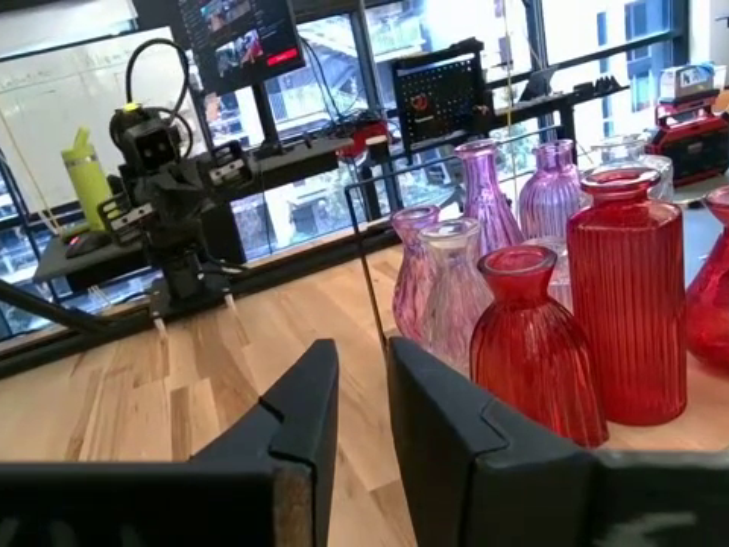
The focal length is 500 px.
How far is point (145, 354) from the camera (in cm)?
64.4
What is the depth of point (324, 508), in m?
0.08
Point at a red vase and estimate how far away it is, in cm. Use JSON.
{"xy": [628, 230], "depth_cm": 23.5}
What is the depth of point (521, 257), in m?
0.24
